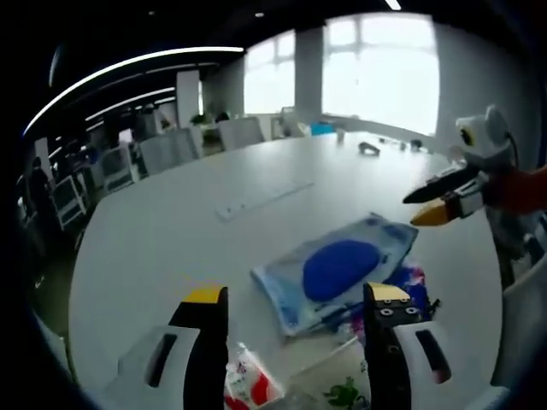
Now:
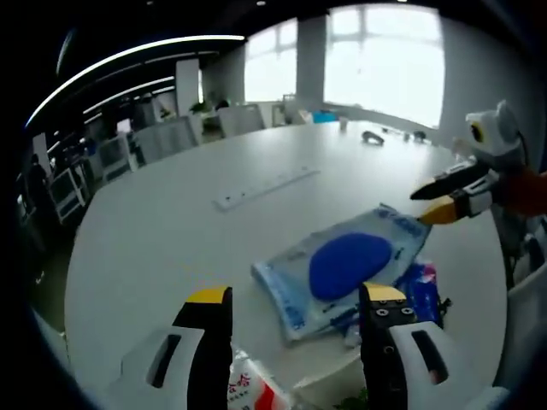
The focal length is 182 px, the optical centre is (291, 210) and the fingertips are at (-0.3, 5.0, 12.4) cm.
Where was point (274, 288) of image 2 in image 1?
[271, 290]
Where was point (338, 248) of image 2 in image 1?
[330, 254]
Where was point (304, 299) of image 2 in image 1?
[298, 300]
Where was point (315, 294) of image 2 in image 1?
[309, 295]
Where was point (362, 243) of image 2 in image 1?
[352, 250]
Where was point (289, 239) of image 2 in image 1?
[285, 247]
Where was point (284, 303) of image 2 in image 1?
[280, 304]
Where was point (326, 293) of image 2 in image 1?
[319, 294]
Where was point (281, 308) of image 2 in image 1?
[277, 308]
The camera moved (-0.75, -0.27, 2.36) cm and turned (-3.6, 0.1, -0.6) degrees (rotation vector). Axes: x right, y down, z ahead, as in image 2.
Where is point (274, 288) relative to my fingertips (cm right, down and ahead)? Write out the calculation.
Same point in image 1: (271, 290)
Lens distortion: small
Corrected for the turn = (271, 290) rotated by (3.6, -0.1, 0.6) degrees = (270, 277)
Disparity in y = 277 − 288 = -11 px
Pixels from centre = 277 − 210 = 67 px
Depth = (focal length × move down − pixels from centre × move ahead) / disparity = (182 × (-0.27) − 67 × 2.36) / (-11) = (-49.14 − 158.12) / (-11) = -207.26 / (-11) = 18.8 cm
Right of the camera ≈ -1.8 cm
Down from the camera ≈ 8.6 cm
Offset = (right, down, depth) − fingertips = (-1.8, 8.6, 18.8) − (-0.3, 5.0, 12.4) = (-1.5, 3.6, 6.4) cm
Between the fingers? no
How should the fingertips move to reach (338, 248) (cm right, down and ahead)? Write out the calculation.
Same point in image 1: (330, 254)
Lens distortion: small
Corrected for the turn = (330, 254) rotated by (3.6, -0.1, 0.6) degrees = (329, 242)
Disparity in x = 329 − 338 = -9 px, too small to triangulate
Estimated depth ≈ 21.8 cm
Right of the camera ≈ 6.0 cm
Down from the camera ≈ 4.7 cm
Offset = (right, down, depth) − fingertips = (6.0, 4.7, 21.8) − (-0.3, 5.0, 12.4) = (6.3, -0.3, 9.4) cm
Between the fingers? no
